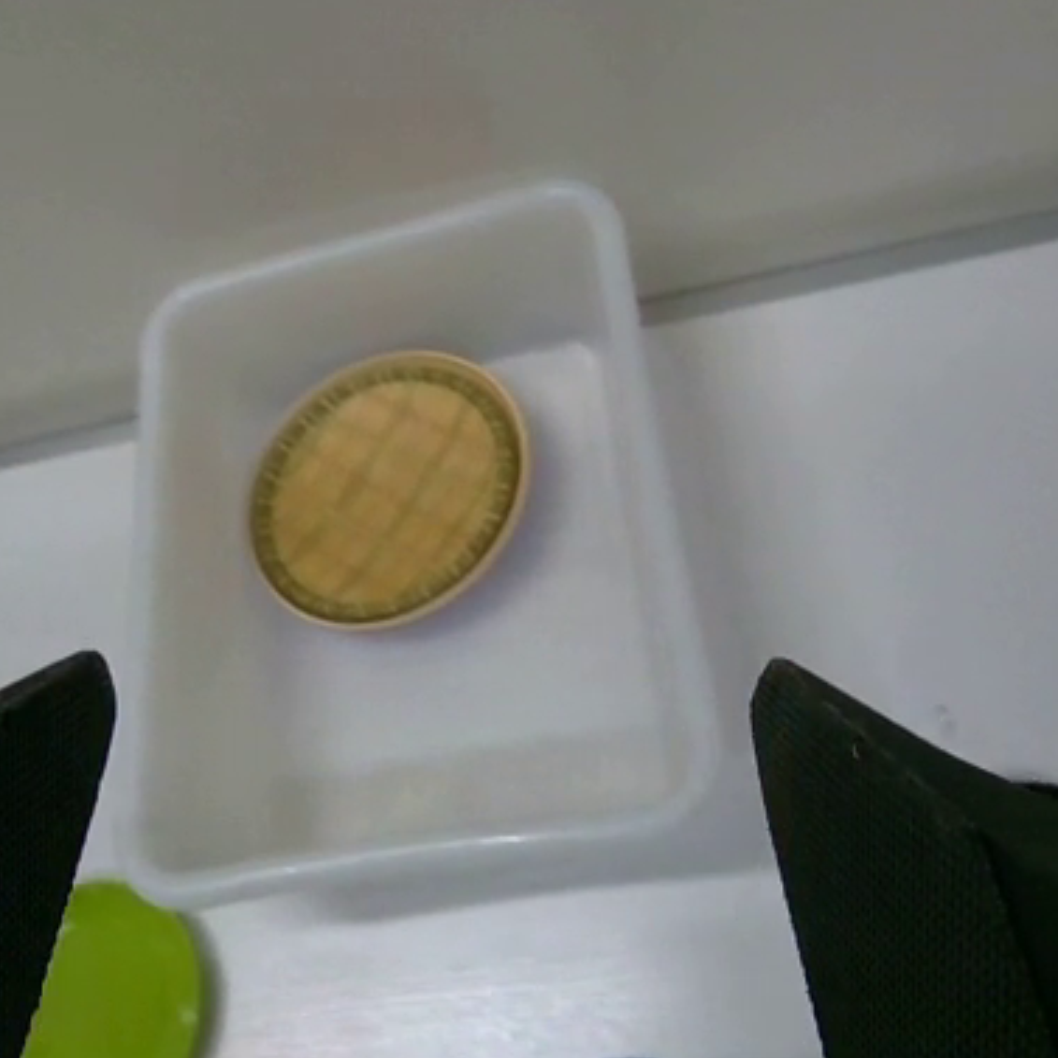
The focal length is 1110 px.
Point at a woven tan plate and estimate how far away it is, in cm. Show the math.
Pixel: (394, 475)
Edge pixels: (270, 579), (510, 399)
Size in the image = √((510 - 270)² + (579 - 399)²) = 300 px
True size ≈ 19.2 cm
Depth = focal length · true size / size in the image = 1110 · 19.2 / 300 = 71.0 cm
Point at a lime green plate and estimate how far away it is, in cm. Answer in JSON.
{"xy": [119, 1017], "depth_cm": 65.2}
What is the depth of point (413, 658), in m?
0.696
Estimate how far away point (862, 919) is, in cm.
10.6
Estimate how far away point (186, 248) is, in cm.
69.5
